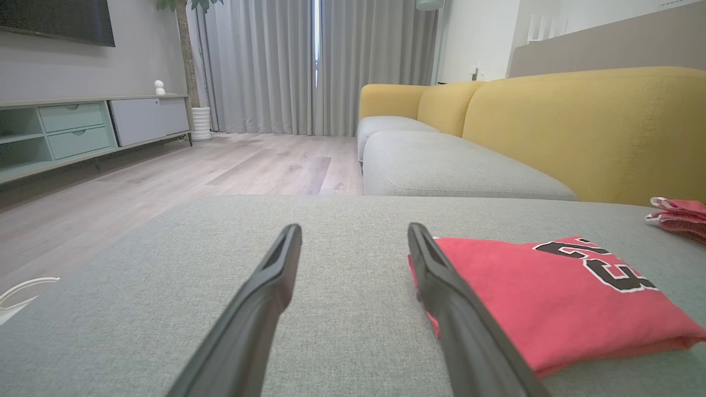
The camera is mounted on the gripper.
the point at x=321, y=32 observed depth: 10.8 feet
the point at x=637, y=157 observed depth: 2.1 feet
the point at x=571, y=51 observed depth: 3.8 feet
the point at x=277, y=16 observed depth: 10.6 feet
the point at x=294, y=320 observed depth: 0.7 feet
the point at x=215, y=78 observed depth: 11.5 feet
Euclidean the point at x=215, y=78–the point at x=571, y=51: 12.4 feet
the point at x=142, y=98 distance from lens: 6.6 feet
